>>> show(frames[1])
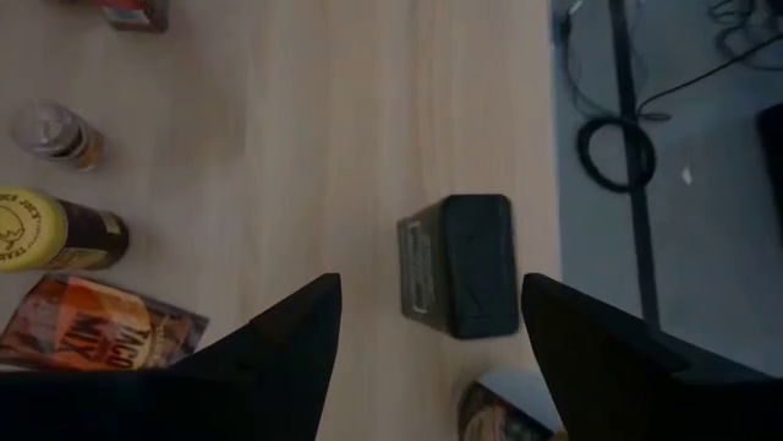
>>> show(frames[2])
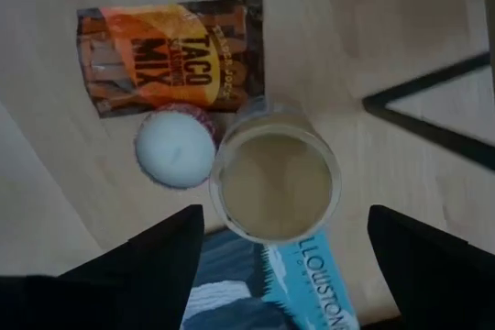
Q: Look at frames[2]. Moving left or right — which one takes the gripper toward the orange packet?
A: Left
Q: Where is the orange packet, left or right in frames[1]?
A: Left
